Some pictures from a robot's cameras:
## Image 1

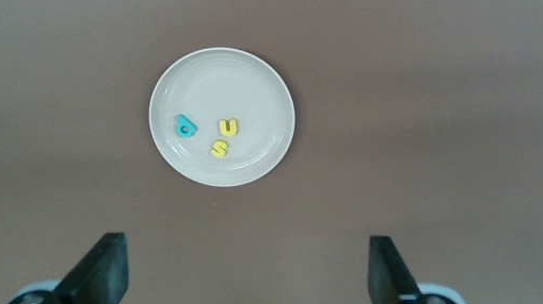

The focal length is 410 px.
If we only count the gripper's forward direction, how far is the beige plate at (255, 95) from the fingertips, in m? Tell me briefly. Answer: Looks like 0.415 metres.
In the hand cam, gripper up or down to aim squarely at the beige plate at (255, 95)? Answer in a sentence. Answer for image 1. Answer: The gripper should go up.
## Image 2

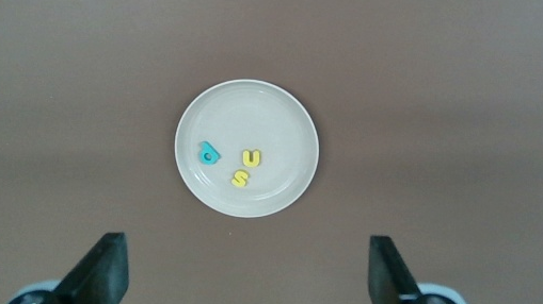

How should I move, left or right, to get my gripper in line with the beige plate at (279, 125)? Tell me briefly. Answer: Hmm, right.
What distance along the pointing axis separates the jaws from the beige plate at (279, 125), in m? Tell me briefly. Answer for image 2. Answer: About 0.415 metres along the axis.
